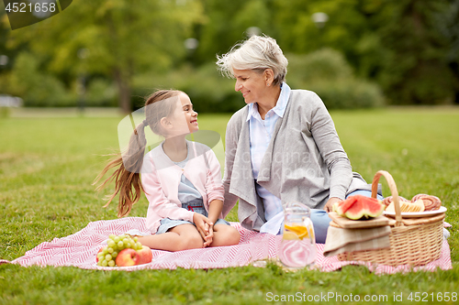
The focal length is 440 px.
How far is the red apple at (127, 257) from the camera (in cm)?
310.2
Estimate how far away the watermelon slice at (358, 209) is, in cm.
281.8
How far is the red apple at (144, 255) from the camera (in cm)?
317.4
